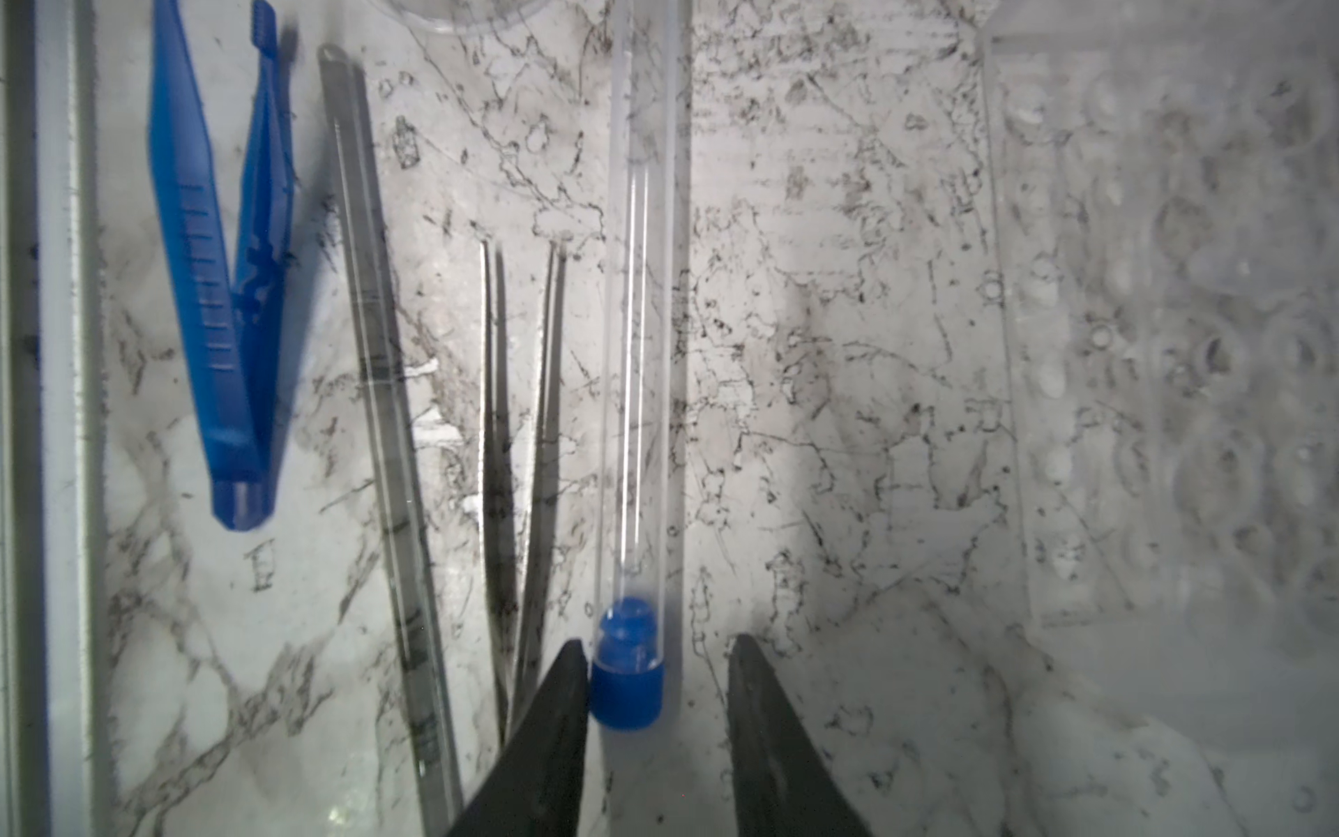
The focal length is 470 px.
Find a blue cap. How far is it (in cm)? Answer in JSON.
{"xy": [625, 672], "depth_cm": 9.1}
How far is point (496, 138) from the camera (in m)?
0.107
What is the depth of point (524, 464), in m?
0.106
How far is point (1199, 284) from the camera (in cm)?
10.9
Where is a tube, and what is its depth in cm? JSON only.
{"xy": [644, 134], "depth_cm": 10.8}
